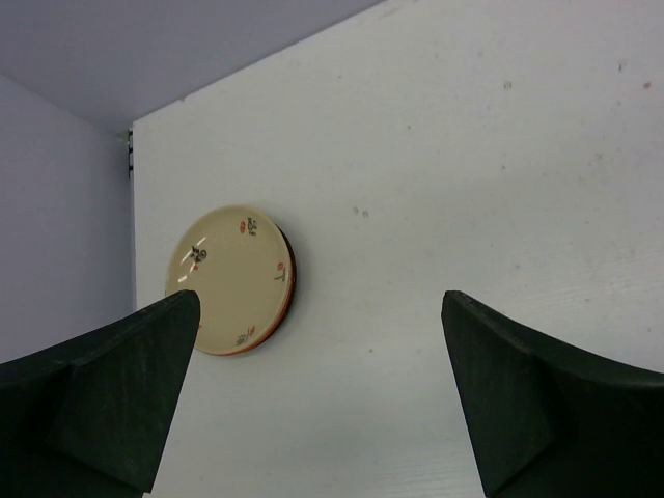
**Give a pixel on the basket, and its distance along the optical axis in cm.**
I don't see any basket in this image.

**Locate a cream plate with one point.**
(230, 278)

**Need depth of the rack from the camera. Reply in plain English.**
I can't find the rack in this picture.

